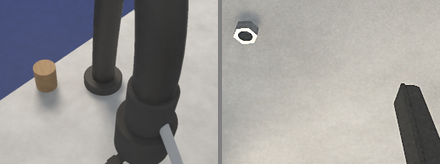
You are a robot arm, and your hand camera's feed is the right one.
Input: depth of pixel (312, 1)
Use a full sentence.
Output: Relative to the camera, pixel (312, 1) sits at a depth of 12.6 cm.
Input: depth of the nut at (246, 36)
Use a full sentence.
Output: Relative to the camera, the nut at (246, 36) sits at a depth of 13.9 cm.
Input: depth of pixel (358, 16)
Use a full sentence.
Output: Relative to the camera, pixel (358, 16) sits at a depth of 13.4 cm.
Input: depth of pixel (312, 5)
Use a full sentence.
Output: Relative to the camera, pixel (312, 5) sits at a depth of 12.8 cm.
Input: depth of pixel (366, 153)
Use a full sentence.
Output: Relative to the camera, pixel (366, 153) sits at a depth of 25.2 cm.
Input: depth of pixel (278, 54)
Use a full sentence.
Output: Relative to the camera, pixel (278, 54) sits at a depth of 15.3 cm.
